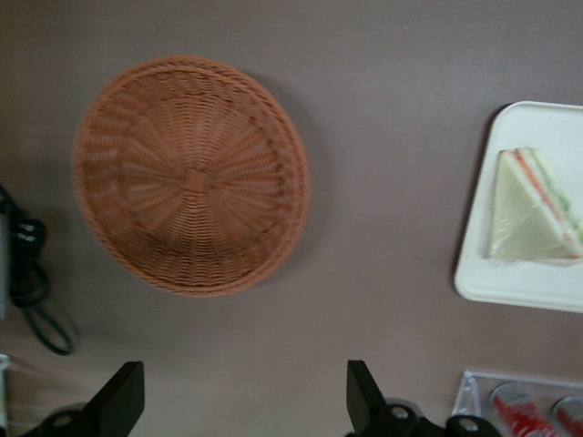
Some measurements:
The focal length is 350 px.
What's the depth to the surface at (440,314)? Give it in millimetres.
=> Depth: 510 mm.
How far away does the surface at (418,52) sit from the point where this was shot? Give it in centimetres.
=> The camera is 42.2 cm from the surface at (418,52).
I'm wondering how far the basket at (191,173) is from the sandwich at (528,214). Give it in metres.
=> Around 0.444 m, point to point.
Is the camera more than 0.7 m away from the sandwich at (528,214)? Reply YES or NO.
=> NO
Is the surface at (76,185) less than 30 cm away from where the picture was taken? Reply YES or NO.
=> NO
